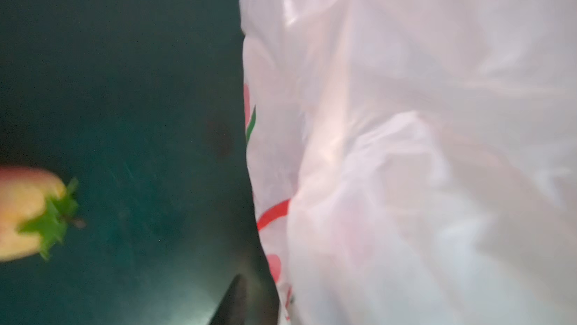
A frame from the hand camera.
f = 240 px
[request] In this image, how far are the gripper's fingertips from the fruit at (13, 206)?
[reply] 0.164 metres, roughly.
